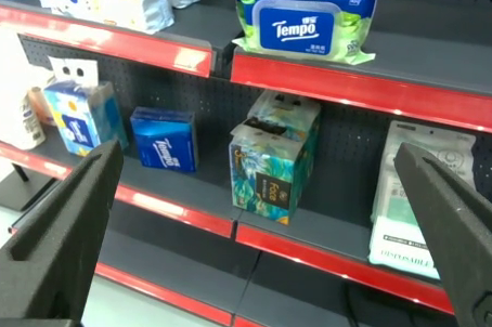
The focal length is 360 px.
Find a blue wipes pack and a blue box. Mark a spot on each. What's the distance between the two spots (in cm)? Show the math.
Blue wipes pack: at (306, 18), depth ~ 43.9 cm
Blue box: at (164, 129), depth ~ 80.2 cm
Gap across the image ~ 26.3 cm
Depth gap = 80.2 - 43.9 = 36.3 cm
Straight-line distance = sqrt(gap across the image**2 + depth gap**2) = sqrt(26.3**2 + 36.3**2) = 44.8 cm
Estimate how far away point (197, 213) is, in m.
0.796
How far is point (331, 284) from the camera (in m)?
1.035
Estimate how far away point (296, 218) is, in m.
0.774
